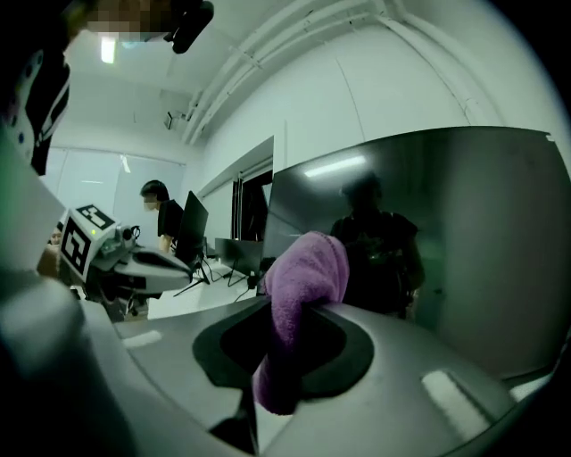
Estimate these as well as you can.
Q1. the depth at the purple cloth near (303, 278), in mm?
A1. 90

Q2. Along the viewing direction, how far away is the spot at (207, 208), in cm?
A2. 230.8

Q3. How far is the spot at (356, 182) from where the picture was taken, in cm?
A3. 19.6

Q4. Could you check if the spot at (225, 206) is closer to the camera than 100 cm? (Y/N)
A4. N

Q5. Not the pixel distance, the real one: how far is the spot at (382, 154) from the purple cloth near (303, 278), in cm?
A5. 22.2

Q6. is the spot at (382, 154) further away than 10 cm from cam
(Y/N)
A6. Y

